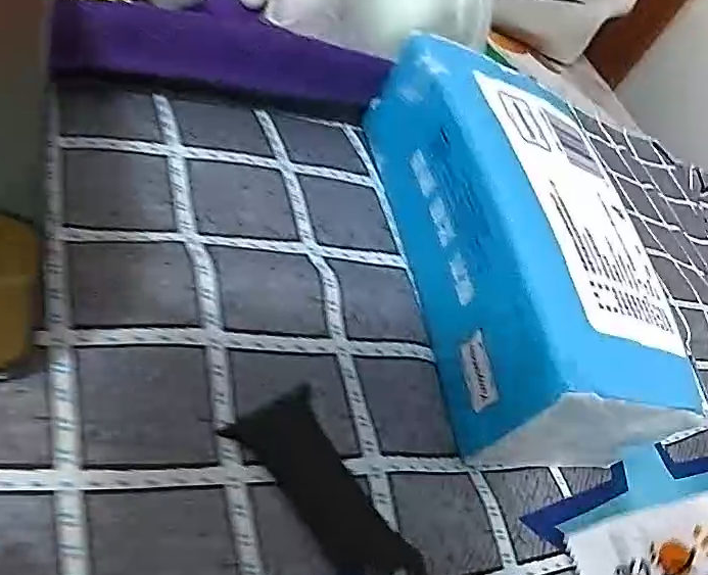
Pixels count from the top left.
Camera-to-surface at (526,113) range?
About 236 mm
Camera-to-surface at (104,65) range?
About 203 mm
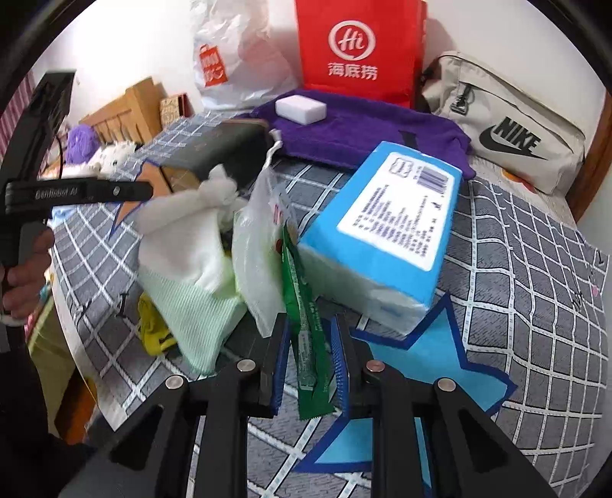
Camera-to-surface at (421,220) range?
About 146 mm
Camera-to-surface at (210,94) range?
About 411 mm
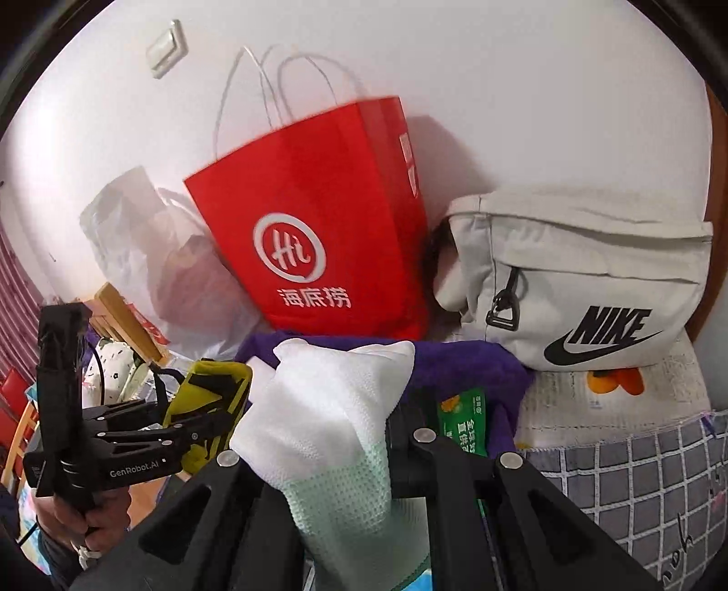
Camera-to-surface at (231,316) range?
About 375 mm
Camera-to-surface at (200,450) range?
About 163 mm
